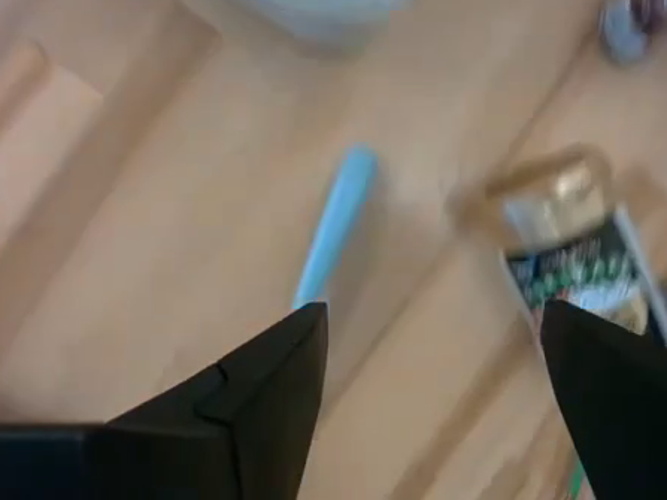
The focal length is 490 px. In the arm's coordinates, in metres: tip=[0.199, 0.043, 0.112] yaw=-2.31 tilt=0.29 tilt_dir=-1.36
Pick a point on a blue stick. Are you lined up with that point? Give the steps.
Blue stick: pixel (333, 223)
Where the gripper would land: (370, 244)
Error right in the image ≈ -0.019 m
Error up in the image ≈ 0.011 m
Image right, in the arm's axes = (cos(yaw), sin(yaw)) = (cos(-2.31), sin(-2.31)) = (-0.674, -0.739)
Image up, in the arm's axes = (-sin(yaw), cos(yaw)) = (0.739, -0.674)
Move = error right * image right + error up * image up = -0.019 * (-0.674, -0.739) + 0.011 * (0.739, -0.674) = (0.021, 0.007) m
New position = tip + move = (0.199, 0.043) + (0.021, 0.007) = (0.220, 0.050) m
Length of the move = sqrt(0.021^2 + 0.007^2) = 0.022 m
Lined up (within 0.02 m)? 0.022 >= 0.02, so no
